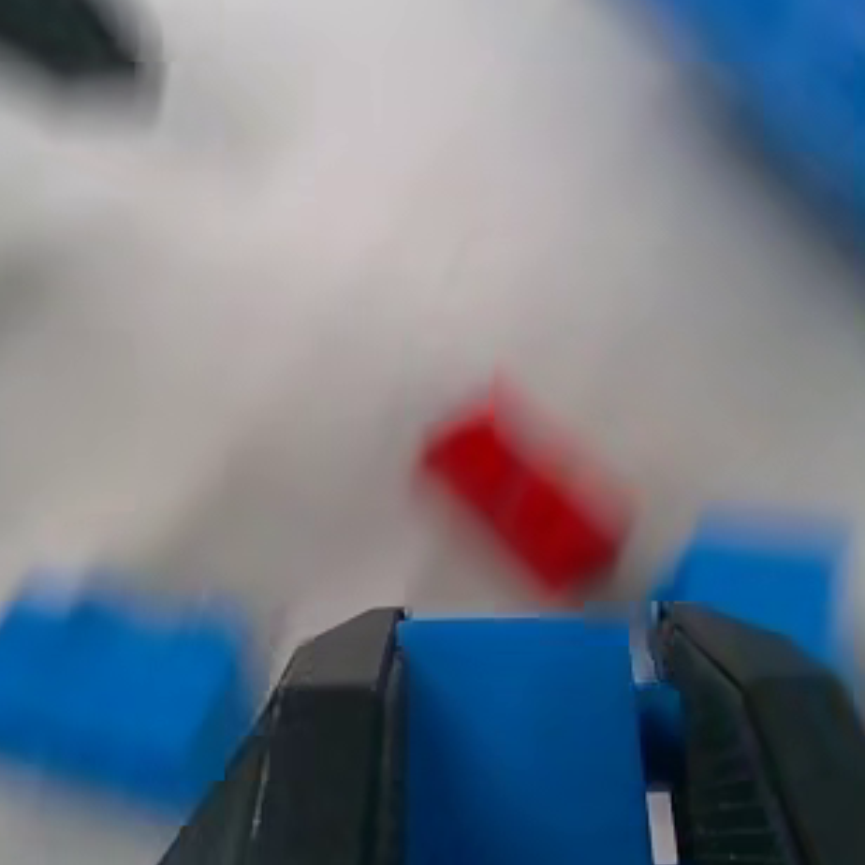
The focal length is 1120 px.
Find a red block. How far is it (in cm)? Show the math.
Pixel: (515, 473)
Opposite edges: (455, 419), (612, 568)
Apparent size = sqrt((612 - 455)^2 + (568 - 419)^2) = 216 px
True size ≈ 3.5 cm
Depth = focal length * true size / apparent size = 1120 * 3.5 / 216 = 18.1 cm
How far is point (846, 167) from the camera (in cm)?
17.9
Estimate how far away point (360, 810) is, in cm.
6.7
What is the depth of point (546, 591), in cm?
17.2
